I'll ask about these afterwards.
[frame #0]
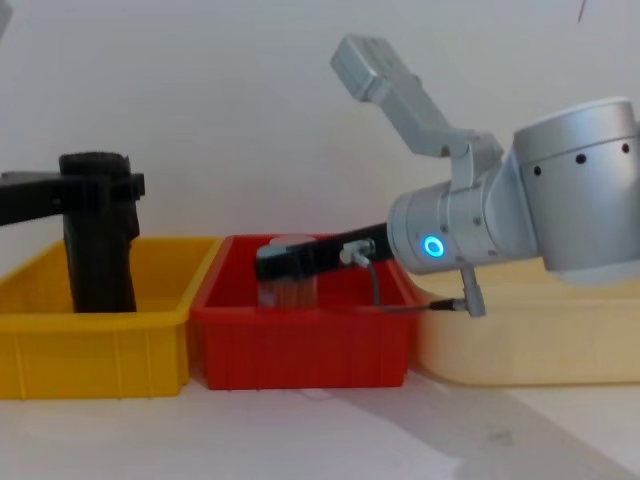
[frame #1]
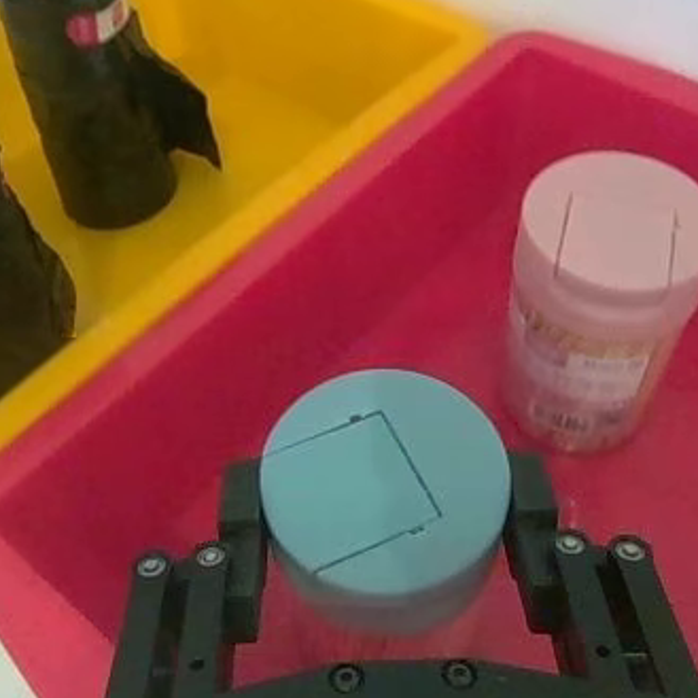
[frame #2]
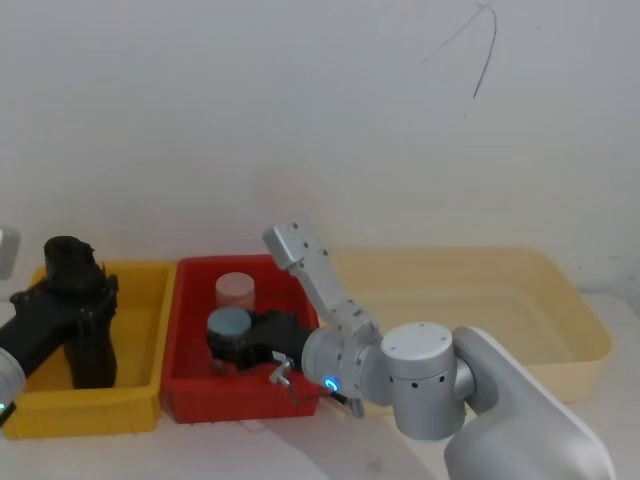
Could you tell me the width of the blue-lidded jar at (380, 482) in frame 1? 0.046 m
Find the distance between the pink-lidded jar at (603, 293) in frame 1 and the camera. 0.198 m
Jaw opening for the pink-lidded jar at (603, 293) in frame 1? 0.045 m
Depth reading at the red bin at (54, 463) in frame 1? 0.186 m
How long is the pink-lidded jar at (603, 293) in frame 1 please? 0.089 m
